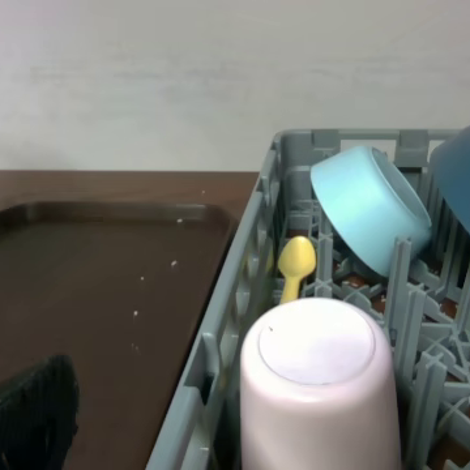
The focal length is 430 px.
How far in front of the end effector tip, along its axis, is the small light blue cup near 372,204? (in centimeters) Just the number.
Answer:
22.3
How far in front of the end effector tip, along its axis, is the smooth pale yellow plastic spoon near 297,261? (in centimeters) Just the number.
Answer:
25.5
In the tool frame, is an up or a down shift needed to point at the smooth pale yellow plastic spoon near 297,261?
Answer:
down
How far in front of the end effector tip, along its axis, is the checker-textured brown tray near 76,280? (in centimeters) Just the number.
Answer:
27.9
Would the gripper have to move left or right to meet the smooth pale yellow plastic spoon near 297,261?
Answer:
right
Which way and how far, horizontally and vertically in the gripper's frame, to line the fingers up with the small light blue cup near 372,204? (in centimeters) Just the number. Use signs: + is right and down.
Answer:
6.9, 4.0
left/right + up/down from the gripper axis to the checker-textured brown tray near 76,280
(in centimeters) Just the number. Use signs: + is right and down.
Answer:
-19.6, 14.0
